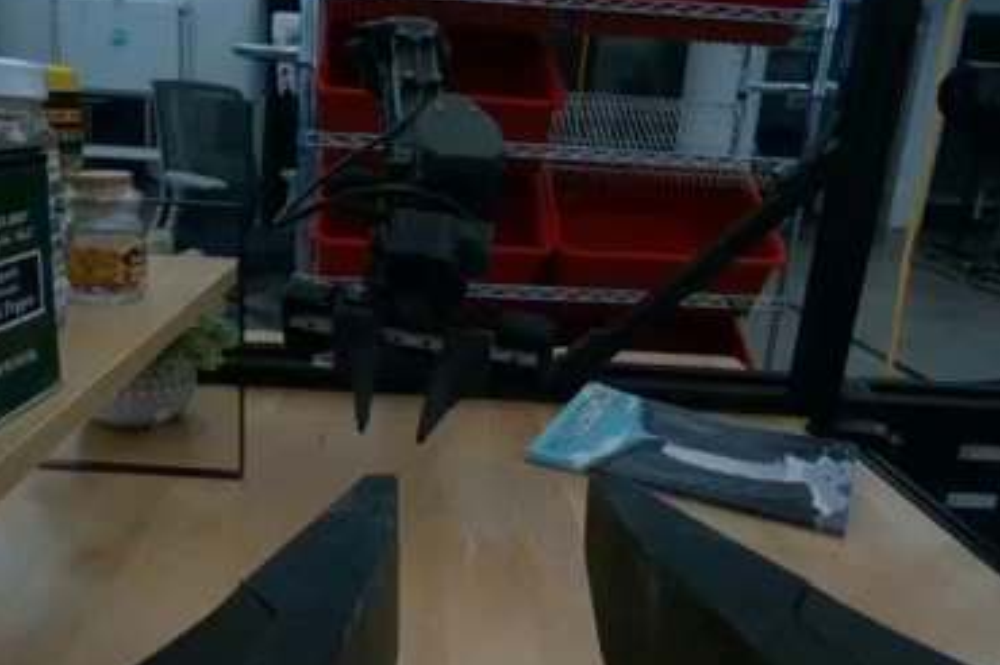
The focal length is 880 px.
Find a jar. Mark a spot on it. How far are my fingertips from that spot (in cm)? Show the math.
Where the fingertips would meet: pixel (504, 522), depth: about 11.0 cm
Jar: pixel (106, 250), depth: about 40.5 cm
Ahead = object depth - fingertip depth = 40.5 - 11.0 = 29.5 cm
Right of the fingertips: about -15.7 cm
Down from the fingertips: about -7.4 cm
Total distance = sqrt(ahead^2 + right^2 + down^2) = sqrt(29.5^2 + (-15.7)^2 + (-7.4)^2) = 34.2 cm
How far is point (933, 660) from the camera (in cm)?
6.2
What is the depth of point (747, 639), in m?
0.066
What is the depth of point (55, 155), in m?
0.349
